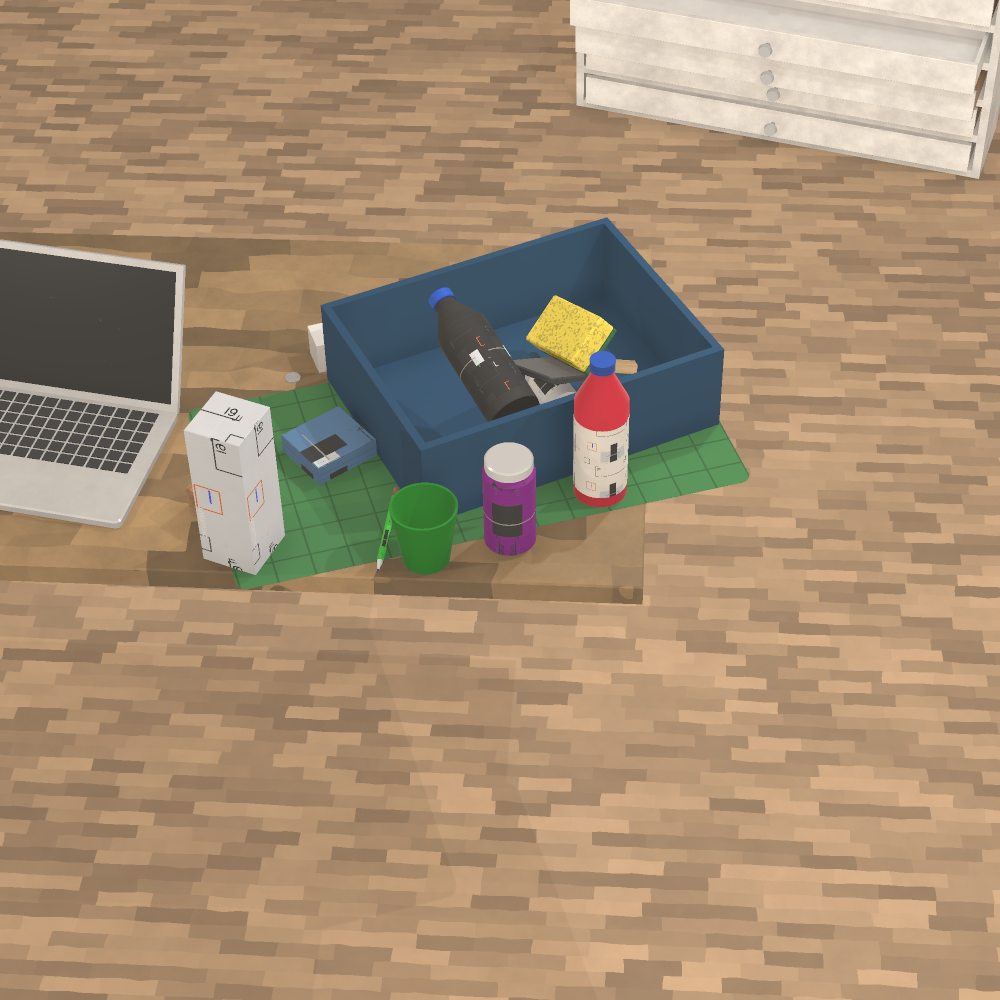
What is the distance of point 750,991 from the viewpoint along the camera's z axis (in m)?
3.01

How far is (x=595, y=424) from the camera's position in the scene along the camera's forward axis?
8.197 ft

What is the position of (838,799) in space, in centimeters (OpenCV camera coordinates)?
(50.6, 44.8, 325.2)

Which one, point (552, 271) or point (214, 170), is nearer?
point (552, 271)

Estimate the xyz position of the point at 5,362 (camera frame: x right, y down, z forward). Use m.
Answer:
(-0.623, -0.173, 2.737)

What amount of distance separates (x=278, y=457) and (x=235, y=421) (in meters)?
0.26

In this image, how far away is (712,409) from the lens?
266.9 cm

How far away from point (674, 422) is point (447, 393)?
0.29 meters

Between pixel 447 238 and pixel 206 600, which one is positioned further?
pixel 447 238

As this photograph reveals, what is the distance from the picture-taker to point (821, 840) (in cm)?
319.7

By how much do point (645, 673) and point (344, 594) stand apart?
51.9cm

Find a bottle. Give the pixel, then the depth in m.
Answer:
[601, 435], 2.508 m

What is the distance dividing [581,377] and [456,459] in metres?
0.22

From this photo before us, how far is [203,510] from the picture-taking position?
2.48 m

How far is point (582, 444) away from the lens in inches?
99.62

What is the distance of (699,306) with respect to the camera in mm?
4112

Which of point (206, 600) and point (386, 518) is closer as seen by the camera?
point (386, 518)

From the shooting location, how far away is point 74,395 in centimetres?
273.0
